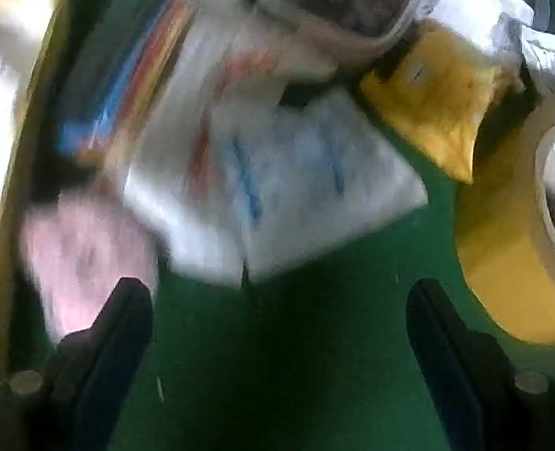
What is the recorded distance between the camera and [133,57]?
0.595 ft

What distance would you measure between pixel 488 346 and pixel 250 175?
11.7cm

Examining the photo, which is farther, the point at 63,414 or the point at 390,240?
the point at 390,240

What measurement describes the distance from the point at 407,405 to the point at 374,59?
0.159m

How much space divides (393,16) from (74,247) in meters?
0.176

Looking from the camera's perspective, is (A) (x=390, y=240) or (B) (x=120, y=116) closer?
(B) (x=120, y=116)

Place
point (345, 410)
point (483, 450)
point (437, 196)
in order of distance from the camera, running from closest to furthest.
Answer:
point (483, 450) → point (345, 410) → point (437, 196)

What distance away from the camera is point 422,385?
194mm

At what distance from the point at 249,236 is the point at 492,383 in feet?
0.379

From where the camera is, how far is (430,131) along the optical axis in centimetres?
20.9

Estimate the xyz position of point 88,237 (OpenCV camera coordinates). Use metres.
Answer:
(-0.065, 0.006, 0.159)

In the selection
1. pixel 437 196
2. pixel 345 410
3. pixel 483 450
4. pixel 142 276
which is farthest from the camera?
pixel 437 196

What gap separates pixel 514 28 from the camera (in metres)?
0.262

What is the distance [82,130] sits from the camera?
0.580 ft

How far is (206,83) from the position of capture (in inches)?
7.12

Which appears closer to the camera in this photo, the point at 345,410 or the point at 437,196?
the point at 345,410

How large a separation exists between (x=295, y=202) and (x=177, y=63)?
73 mm

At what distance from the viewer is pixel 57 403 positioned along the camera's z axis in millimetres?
73

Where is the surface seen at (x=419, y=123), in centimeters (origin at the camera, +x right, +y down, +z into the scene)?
(6.5, -4.5, 20.9)

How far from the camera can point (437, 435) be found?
0.616 feet

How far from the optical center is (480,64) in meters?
0.217

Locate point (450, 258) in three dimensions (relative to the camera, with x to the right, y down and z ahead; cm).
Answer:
(8.0, 1.7, 21.4)

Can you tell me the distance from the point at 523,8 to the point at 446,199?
0.535 feet
